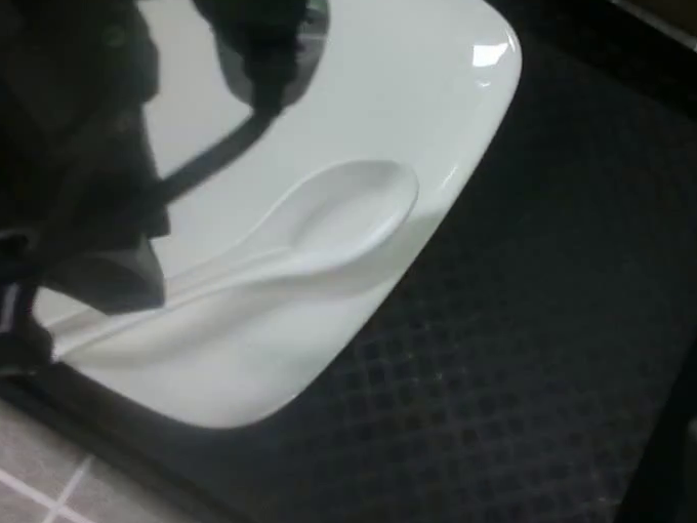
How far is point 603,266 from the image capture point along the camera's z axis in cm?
41.4

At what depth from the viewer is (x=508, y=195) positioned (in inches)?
16.53

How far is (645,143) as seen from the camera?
17.29 inches

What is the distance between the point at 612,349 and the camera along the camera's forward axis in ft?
1.313

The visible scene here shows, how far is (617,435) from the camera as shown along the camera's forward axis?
0.387m

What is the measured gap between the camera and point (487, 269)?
406 mm

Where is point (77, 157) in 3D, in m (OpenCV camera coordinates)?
(-0.065, -0.025, 0.231)

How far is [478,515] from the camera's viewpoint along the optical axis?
14.54 inches

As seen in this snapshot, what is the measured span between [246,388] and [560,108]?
0.202 m

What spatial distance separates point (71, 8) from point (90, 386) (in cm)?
18.7

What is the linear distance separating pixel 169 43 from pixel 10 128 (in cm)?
21.5

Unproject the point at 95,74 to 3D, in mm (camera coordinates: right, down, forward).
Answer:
(-60, -45, 227)

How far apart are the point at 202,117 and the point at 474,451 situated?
0.606 ft

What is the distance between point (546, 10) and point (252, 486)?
26.9 centimetres

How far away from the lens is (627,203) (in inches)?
16.78

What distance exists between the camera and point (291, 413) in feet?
1.229

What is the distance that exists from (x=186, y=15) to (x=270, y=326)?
0.153 m

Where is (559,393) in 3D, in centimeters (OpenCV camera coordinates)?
(8.9, 5.6, 39.1)
